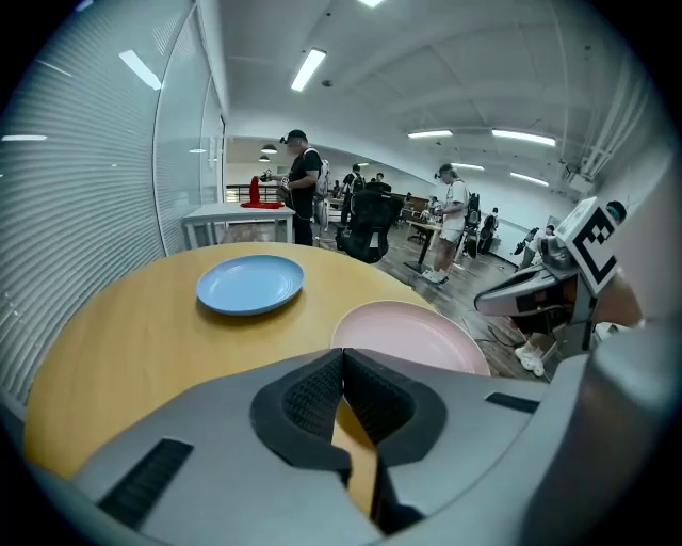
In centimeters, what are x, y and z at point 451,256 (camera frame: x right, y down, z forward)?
(177.8, -25.3, 227.8)

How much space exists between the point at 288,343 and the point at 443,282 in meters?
2.797

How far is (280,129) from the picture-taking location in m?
3.208

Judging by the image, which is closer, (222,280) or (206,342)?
(206,342)

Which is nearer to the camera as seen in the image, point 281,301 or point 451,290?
point 281,301

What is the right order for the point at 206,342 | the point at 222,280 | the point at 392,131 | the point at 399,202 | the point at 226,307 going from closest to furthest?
the point at 206,342, the point at 226,307, the point at 222,280, the point at 399,202, the point at 392,131

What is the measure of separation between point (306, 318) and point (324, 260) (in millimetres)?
292

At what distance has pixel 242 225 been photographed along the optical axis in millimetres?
3857

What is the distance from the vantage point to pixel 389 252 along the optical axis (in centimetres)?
345.0

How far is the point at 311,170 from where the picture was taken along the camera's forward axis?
156.9 centimetres

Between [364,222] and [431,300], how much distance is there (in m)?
1.349

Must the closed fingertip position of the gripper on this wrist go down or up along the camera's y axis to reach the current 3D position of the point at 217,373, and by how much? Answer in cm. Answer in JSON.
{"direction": "down", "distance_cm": 9.8}

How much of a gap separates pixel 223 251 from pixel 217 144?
126.65 inches

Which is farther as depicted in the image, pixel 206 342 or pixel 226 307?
pixel 226 307

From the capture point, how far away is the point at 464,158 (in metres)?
4.828

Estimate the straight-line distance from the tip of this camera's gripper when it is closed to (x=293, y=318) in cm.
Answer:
23.2

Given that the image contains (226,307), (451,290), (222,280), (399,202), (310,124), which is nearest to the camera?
(226,307)

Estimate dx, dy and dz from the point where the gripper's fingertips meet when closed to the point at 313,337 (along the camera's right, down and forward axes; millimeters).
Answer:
(-55, 65, 170)

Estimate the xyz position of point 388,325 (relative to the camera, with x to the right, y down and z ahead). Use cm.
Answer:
(9.8, 10.8, 31.0)

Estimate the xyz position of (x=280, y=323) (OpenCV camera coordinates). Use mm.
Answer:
(-115, 100, 296)

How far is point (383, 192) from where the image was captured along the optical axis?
1413 mm

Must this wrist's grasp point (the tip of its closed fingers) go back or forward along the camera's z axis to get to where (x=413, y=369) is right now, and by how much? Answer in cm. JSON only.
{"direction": "back", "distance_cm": 3.3}

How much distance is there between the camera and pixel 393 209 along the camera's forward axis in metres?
1.526

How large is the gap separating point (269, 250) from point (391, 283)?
475 mm

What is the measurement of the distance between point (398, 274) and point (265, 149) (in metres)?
5.061

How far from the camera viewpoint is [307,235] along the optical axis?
210.9 centimetres

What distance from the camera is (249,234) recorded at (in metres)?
3.307
